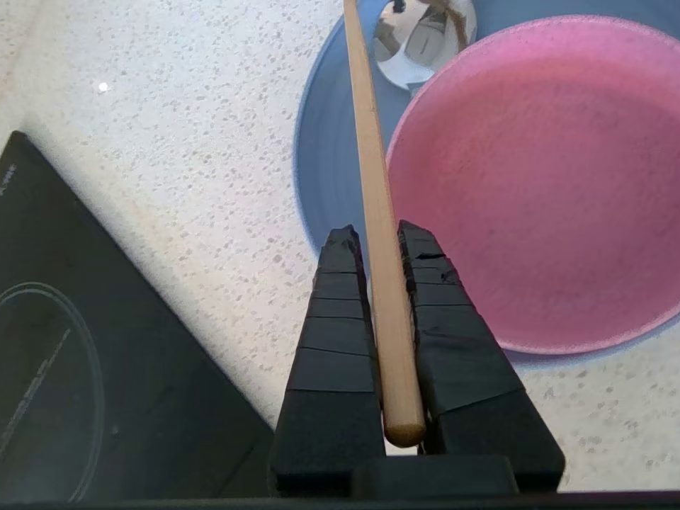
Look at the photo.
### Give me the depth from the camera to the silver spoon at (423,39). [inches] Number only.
8.4

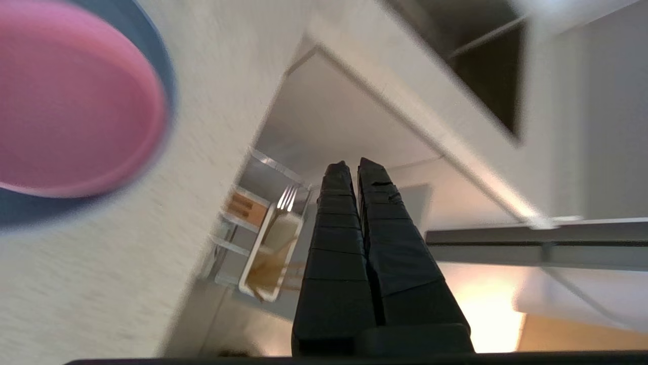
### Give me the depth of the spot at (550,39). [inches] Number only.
33.2

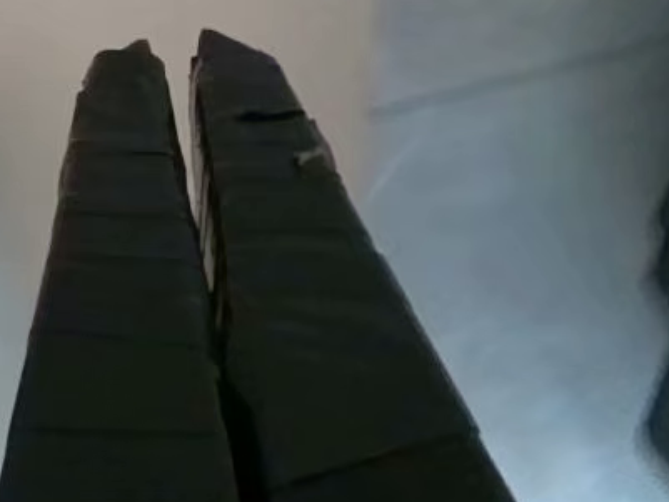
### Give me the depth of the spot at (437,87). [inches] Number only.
38.1

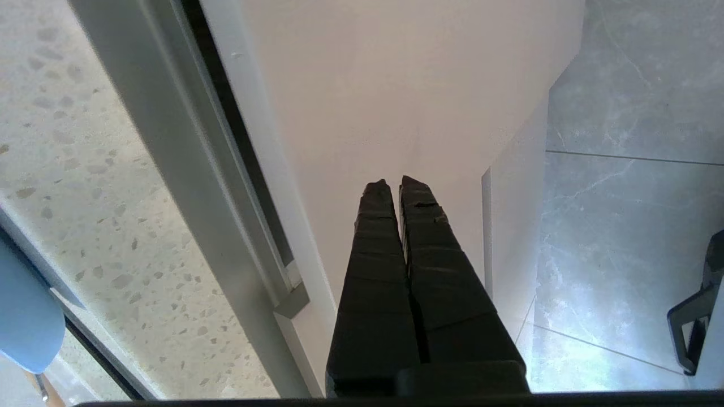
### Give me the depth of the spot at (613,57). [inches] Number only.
27.1

